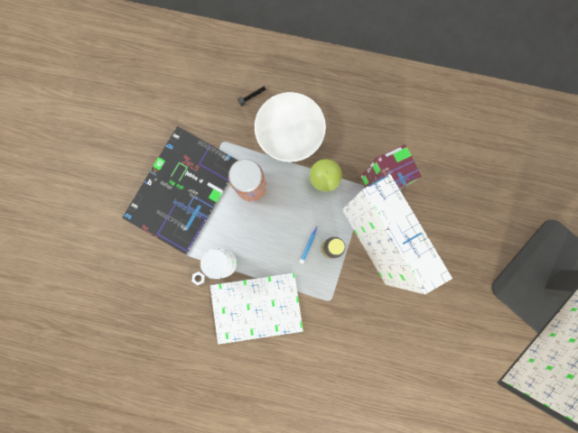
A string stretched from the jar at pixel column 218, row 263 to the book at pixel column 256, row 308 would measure 16.1 cm.
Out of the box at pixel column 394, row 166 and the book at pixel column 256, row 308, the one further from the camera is the book.
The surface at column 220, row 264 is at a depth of 95.6 cm.
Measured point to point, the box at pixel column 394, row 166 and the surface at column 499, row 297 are 40.9 cm apart.
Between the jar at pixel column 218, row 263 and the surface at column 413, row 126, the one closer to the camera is the jar at pixel column 218, row 263.
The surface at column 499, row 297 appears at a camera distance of 106.0 cm.
